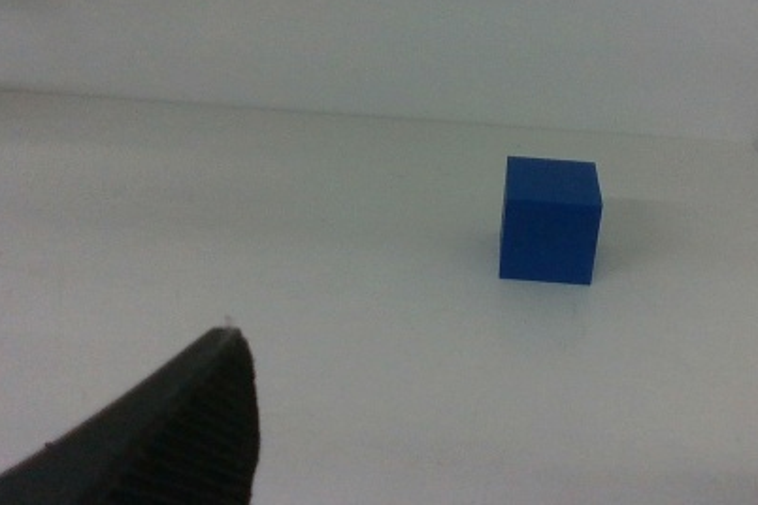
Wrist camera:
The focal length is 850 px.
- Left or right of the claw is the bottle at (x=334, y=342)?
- No bottle in this image
